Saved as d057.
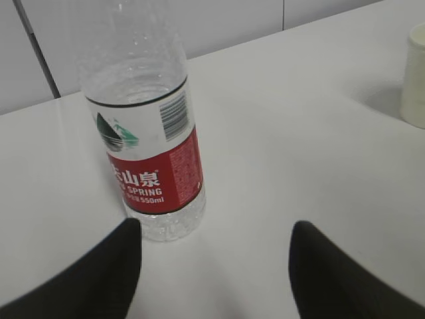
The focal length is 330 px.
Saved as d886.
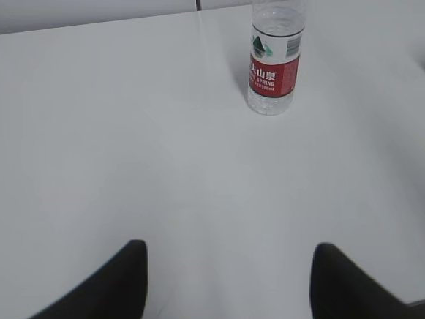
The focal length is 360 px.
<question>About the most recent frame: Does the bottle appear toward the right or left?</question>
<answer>right</answer>
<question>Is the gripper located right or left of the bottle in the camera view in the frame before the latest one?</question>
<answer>right</answer>
